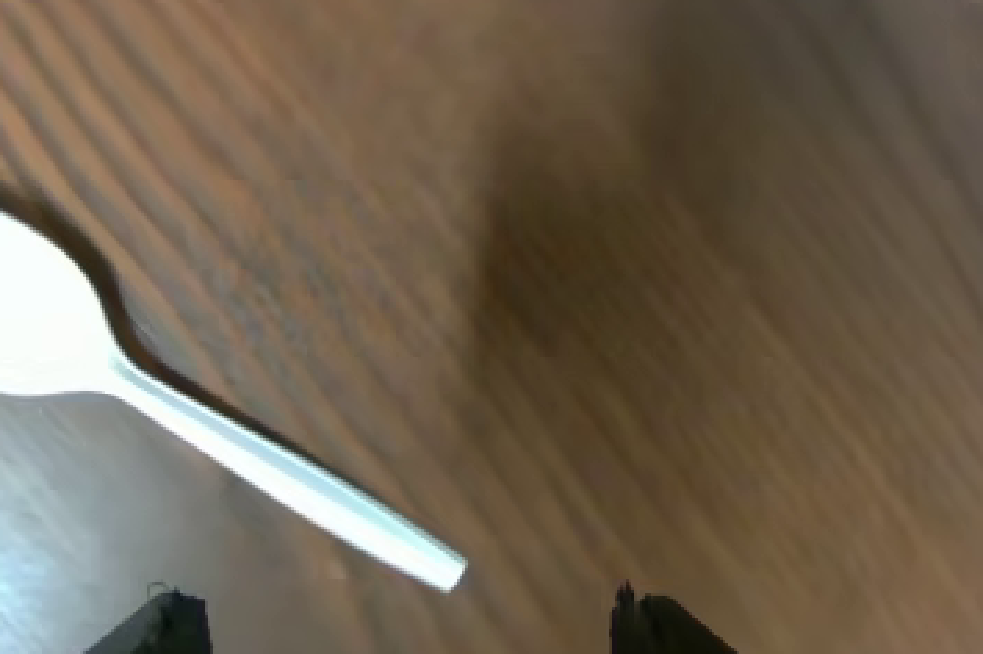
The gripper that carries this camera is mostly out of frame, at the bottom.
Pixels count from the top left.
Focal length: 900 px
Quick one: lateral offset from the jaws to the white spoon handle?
2.7 cm left
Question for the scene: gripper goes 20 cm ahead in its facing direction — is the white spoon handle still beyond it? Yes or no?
No
